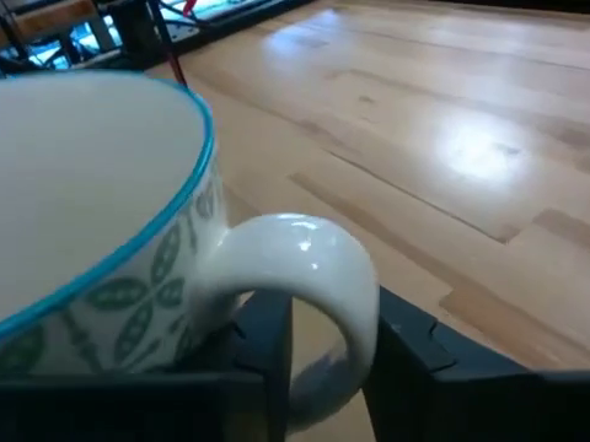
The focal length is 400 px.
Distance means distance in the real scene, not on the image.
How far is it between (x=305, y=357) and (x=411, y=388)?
13.7 centimetres

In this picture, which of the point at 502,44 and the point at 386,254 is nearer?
the point at 386,254

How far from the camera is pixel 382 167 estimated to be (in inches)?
11.97

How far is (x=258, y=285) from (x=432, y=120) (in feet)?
1.011

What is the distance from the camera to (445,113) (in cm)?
34.3

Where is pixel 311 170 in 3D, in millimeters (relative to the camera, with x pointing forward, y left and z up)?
(320, -13, 41)

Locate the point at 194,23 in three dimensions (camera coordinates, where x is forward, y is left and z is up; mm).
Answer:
(643, 162, 320)

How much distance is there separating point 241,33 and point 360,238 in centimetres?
52.5

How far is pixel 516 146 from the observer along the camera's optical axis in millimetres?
290

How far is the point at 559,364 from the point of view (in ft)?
0.567

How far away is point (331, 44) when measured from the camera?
529 mm

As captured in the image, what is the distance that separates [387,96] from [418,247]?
0.667 feet

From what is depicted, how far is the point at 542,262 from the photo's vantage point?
0.699 feet

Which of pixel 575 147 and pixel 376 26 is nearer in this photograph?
pixel 575 147

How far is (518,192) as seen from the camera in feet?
0.839

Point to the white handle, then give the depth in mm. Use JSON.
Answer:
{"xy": [310, 276], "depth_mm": 74}

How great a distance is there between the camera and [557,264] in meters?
0.210

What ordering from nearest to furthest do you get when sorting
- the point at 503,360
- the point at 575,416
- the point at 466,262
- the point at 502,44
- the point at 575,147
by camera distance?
1. the point at 575,416
2. the point at 503,360
3. the point at 466,262
4. the point at 575,147
5. the point at 502,44
